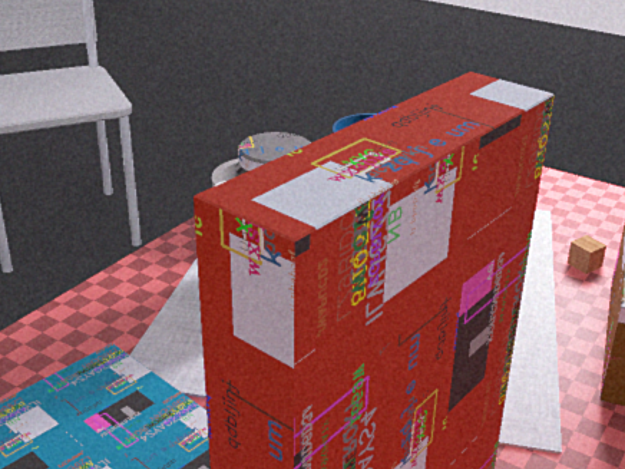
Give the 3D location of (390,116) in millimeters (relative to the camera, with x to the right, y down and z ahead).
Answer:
(36, -54, 379)

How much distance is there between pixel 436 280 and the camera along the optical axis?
0.377m

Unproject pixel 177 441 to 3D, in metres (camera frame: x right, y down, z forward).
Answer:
(-0.092, 0.140, 0.572)

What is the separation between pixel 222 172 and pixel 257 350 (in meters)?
0.549

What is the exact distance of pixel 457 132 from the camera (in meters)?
0.364

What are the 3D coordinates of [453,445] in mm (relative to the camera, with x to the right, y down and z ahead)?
(80, 119, 466)

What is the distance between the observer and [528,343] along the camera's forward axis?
2.236ft

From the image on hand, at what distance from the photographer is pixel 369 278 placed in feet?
1.077

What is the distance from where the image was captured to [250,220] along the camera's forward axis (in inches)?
11.51

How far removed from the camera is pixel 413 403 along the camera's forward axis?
40.3 centimetres

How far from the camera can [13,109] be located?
7.749ft

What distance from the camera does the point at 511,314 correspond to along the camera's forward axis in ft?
1.538

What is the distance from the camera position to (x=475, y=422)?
482mm
